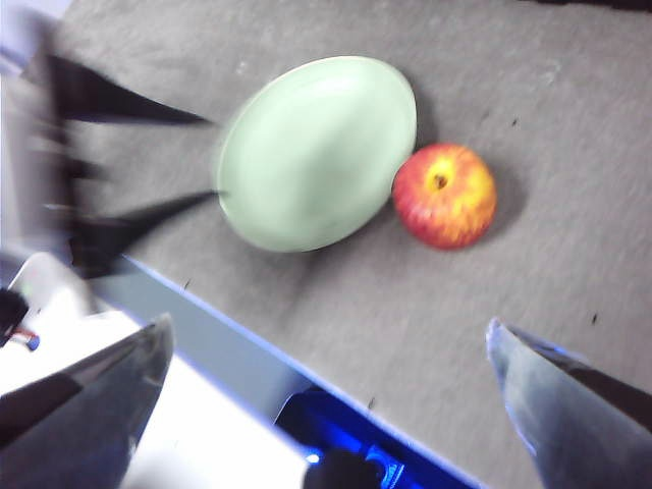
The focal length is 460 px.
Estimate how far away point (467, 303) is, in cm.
33.9
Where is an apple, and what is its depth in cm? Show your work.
Position in the image: (444, 198)
Edges: (409, 159), (483, 232)
Apparent size = √((483 - 409)² + (232 - 159)²) = 104 px
True size ≈ 7.3 cm
Depth = focal length × true size / apparent size = 460 × 7.3 / 104 = 32.3 cm
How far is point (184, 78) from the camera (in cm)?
56.8
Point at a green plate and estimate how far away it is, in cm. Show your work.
Position in the image: (311, 157)
Edges: (265, 248), (362, 57)
Apparent size = √((362 - 265)² + (248 - 57)²) = 214 px
True size ≈ 20.1 cm
Depth = focal length × true size / apparent size = 460 × 20.1 / 214 = 43.2 cm
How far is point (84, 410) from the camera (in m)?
0.089
